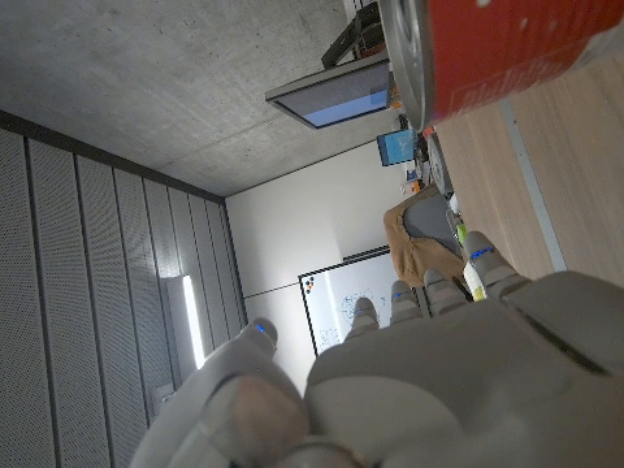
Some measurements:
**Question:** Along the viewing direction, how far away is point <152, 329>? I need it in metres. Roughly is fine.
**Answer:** Depth: 1.67 metres.

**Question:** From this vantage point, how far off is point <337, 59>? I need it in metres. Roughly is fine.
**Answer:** Its depth is about 1.02 metres.

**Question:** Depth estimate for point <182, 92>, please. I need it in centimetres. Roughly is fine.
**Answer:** The camera is 145 centimetres from point <182, 92>.

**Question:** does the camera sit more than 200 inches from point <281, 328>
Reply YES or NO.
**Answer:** NO

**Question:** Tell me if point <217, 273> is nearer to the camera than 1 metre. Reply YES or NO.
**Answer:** NO

